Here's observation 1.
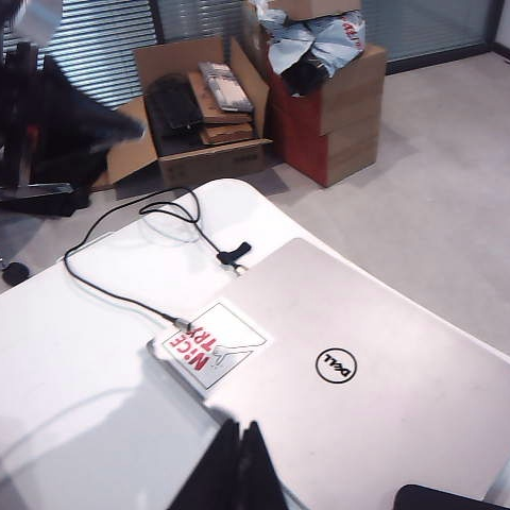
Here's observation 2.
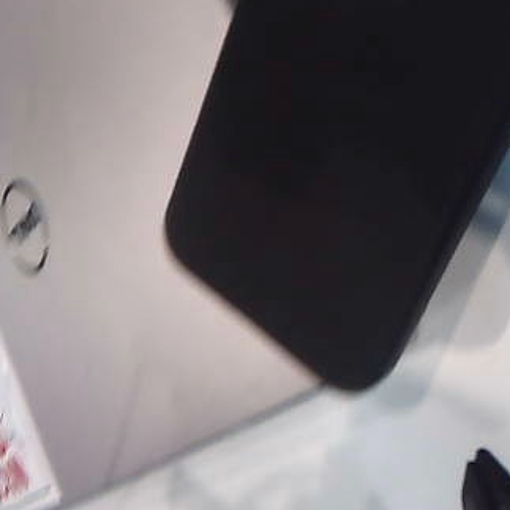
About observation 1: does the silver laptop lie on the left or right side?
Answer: right
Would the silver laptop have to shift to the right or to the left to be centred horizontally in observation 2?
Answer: right
